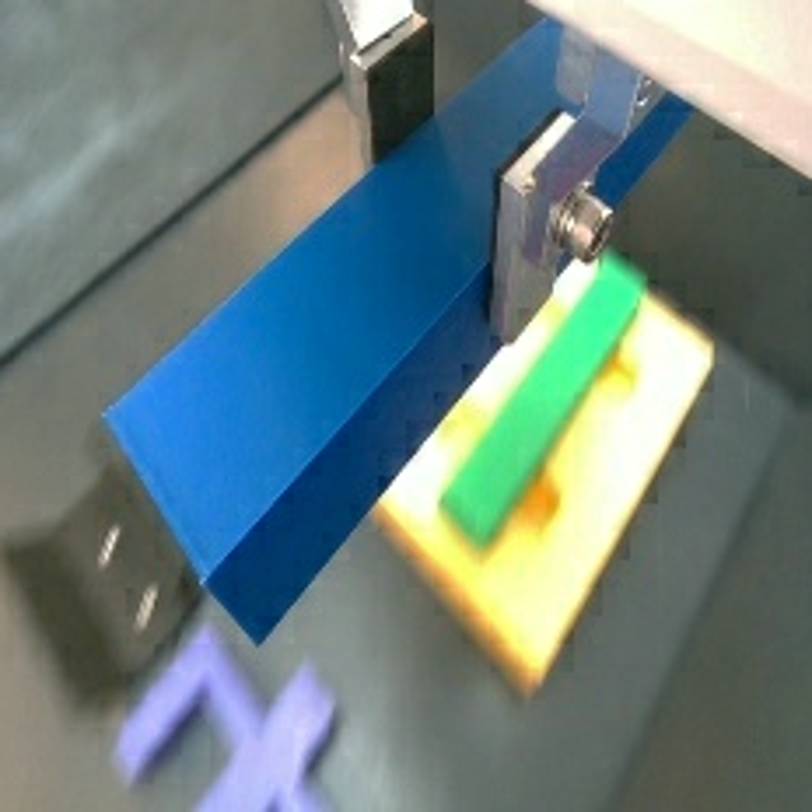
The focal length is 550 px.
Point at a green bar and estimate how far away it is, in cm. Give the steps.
Position in the image: (495, 477)
Endpoints: (461, 526), (632, 269)
Size in pixels = √((632 - 461)² + (526 - 269)²) = 309 px
Real size ≈ 20.1 cm
Depth = focal length · real size / size in pixels = 550 · 20.1 / 309 = 35.8 cm
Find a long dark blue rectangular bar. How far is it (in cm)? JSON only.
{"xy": [260, 439], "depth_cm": 10.3}
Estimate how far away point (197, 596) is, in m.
0.393
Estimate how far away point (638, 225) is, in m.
0.483
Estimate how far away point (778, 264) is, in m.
0.410
